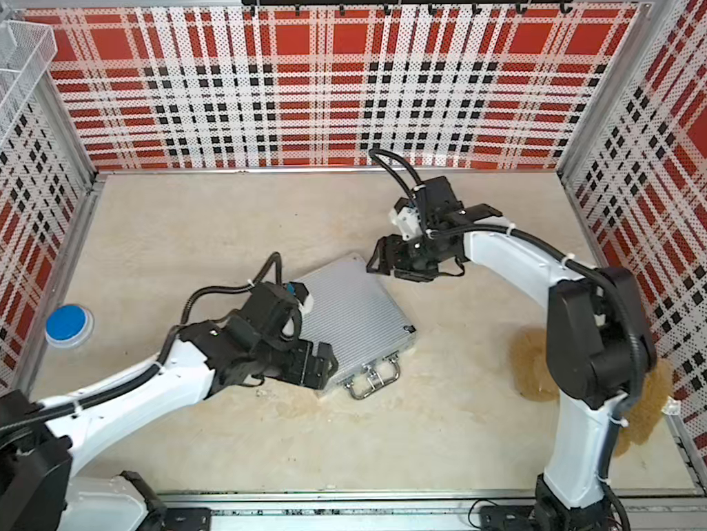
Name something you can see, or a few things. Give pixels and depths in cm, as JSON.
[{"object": "blue white round button", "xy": [66, 329], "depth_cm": 94.3}]
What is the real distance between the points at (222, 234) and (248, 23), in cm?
44.7
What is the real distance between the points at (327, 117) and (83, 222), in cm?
61.7
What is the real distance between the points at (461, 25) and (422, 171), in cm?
39.8
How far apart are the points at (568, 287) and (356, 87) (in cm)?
70.3
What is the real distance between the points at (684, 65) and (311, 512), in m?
0.98
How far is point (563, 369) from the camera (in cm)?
54.4
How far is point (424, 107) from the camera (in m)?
1.16
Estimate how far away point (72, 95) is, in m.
1.09
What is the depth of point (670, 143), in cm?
92.2
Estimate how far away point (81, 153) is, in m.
1.20
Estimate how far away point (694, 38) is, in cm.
86.3
